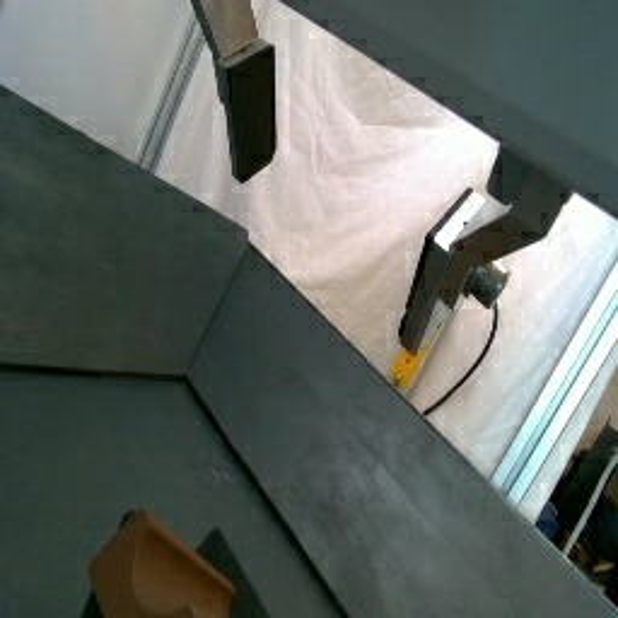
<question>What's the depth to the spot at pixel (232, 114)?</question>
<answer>7.3 in</answer>
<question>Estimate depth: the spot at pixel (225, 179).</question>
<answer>33.7 in</answer>
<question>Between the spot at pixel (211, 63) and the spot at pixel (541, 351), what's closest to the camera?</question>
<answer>the spot at pixel (541, 351)</answer>
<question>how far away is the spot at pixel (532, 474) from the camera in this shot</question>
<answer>18.6 in</answer>
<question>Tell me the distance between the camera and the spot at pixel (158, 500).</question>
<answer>13.6 in</answer>
